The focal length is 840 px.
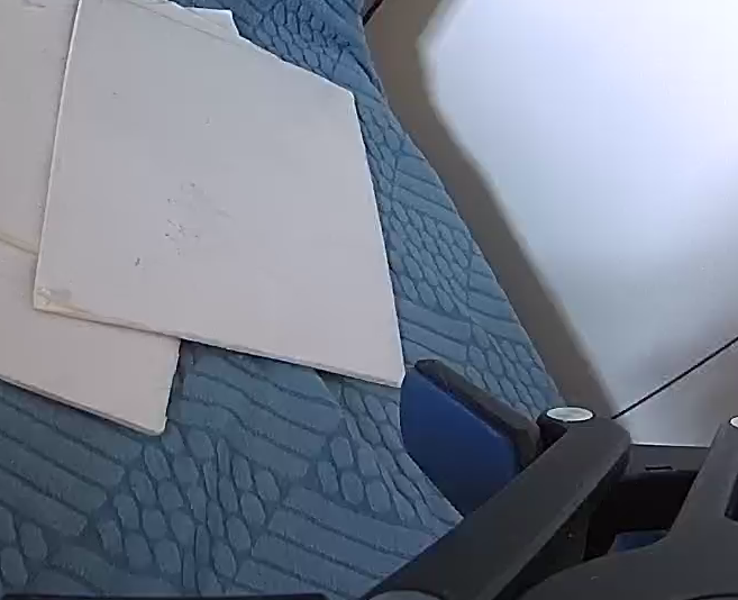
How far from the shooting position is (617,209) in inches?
20.96

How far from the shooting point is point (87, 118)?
36.2 centimetres

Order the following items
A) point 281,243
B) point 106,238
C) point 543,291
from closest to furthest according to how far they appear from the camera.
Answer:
point 106,238 → point 281,243 → point 543,291

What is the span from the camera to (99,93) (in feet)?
1.224

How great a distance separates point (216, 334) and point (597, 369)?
0.300 m

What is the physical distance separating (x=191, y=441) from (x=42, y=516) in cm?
6.7

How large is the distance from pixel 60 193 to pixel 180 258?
0.191 ft

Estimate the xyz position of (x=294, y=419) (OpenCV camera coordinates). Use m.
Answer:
(-0.029, 0.050, 0.347)

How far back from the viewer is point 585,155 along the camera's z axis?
54.9 cm

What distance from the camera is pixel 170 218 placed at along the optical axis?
36.0 cm

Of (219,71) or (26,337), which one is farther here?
(219,71)

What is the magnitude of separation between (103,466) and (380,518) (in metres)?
0.116

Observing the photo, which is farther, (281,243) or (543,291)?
(543,291)

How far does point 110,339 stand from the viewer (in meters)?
0.315

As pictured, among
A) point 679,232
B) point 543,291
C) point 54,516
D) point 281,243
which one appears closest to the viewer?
point 54,516

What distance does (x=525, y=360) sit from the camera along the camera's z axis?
17.95 inches

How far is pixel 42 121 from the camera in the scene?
346 mm

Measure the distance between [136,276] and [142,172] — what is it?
57mm

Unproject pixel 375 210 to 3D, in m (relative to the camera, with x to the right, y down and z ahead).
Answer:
(0.004, -0.047, 0.446)

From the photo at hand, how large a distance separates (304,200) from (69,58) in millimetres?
136

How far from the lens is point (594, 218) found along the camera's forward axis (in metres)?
0.546

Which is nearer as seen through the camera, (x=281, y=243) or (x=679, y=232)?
(x=281, y=243)

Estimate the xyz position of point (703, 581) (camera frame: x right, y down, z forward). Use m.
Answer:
(0.031, 0.026, 0.069)
